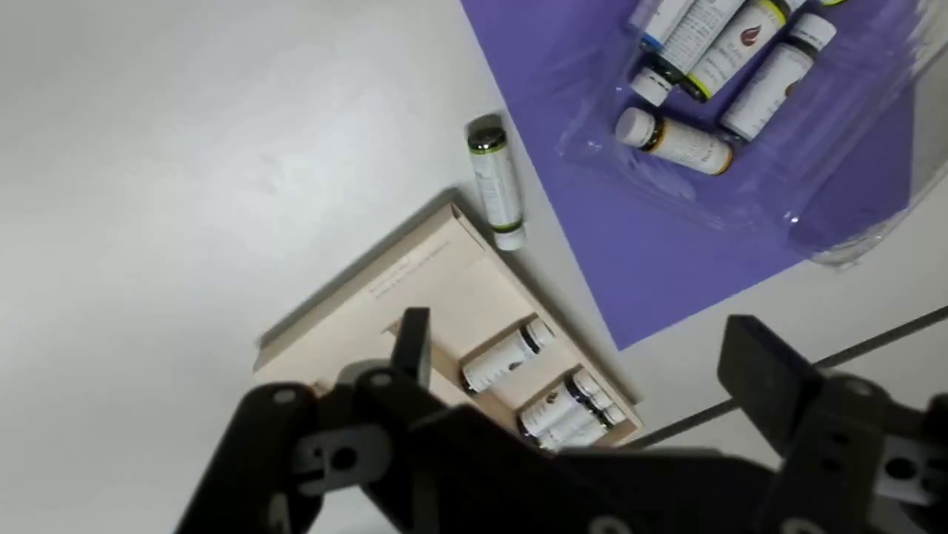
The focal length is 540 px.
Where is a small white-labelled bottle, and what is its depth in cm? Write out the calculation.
Location: (496, 185)
Edge pixels: (480, 116), (513, 250)
Apparent size = √((513 - 480)² + (250 - 116)²) = 138 px
Physical size ≈ 8.8 cm
Depth = focal length × physical size / apparent size = 540 × 8.8 / 138 = 34.4 cm
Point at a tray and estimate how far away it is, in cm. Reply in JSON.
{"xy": [423, 285], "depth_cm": 35.7}
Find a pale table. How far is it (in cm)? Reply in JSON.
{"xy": [147, 185], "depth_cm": 31.6}
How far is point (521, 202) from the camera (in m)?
0.370
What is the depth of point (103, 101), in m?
0.288
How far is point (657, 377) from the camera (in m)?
0.501
